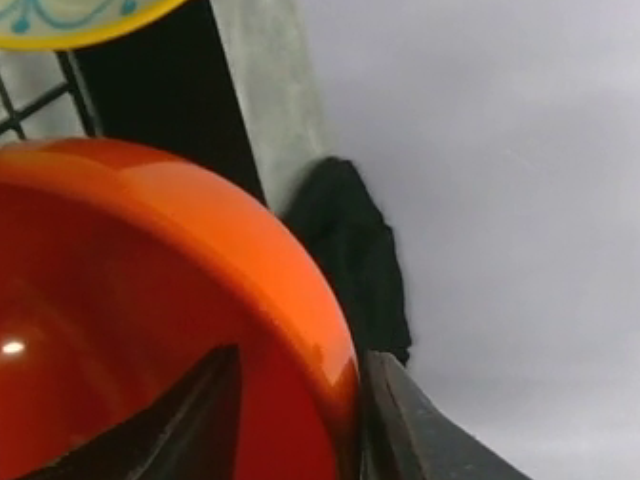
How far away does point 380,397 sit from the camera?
113 millimetres

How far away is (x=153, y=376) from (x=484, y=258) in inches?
19.59

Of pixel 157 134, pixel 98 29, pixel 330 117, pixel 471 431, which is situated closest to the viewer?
pixel 98 29

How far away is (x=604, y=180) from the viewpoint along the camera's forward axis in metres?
0.59

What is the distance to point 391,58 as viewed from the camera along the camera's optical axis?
1.890 feet

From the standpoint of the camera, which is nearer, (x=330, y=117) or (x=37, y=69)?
(x=37, y=69)

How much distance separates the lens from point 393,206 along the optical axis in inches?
25.05

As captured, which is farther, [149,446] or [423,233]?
[423,233]

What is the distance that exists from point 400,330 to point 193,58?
42.7 cm

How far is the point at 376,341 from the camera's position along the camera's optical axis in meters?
0.55

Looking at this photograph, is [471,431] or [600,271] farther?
[471,431]

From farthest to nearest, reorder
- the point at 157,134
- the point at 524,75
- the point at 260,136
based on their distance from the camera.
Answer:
the point at 524,75 → the point at 260,136 → the point at 157,134

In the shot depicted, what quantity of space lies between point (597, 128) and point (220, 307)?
478mm

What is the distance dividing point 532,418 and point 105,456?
2.263 feet

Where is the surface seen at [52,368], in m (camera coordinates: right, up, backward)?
(-0.064, -0.031, -0.177)

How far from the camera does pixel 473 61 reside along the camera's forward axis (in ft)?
1.85

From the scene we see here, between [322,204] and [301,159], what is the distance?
0.04m

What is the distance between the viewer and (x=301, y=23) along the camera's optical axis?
0.55 m

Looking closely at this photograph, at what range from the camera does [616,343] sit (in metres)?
0.66

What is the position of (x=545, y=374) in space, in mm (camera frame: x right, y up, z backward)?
(212, -126, -690)

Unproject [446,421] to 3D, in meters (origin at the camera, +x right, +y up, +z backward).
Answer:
(0.018, -0.025, -0.103)

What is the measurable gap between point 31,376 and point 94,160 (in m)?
0.08

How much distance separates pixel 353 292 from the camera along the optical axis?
0.52 metres
